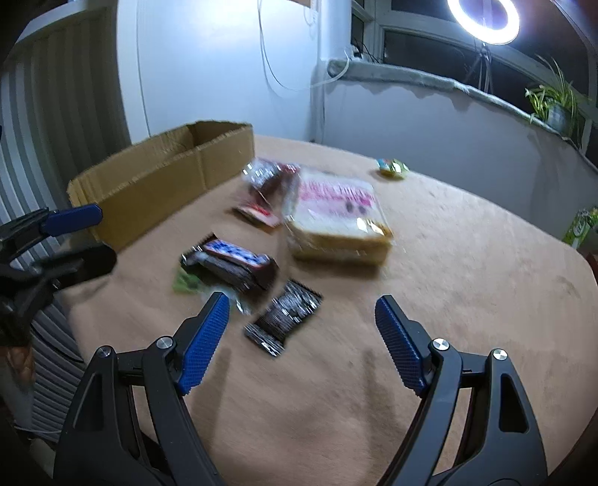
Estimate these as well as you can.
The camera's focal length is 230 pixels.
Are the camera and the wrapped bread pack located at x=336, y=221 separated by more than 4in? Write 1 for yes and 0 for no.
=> 1
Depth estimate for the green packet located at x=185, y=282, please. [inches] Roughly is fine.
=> 7
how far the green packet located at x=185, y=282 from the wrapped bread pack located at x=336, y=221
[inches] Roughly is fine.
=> 5
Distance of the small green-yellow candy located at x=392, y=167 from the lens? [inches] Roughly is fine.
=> 12
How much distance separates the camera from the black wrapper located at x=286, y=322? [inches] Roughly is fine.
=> 6
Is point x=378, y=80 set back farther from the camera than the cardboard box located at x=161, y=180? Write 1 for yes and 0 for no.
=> 1
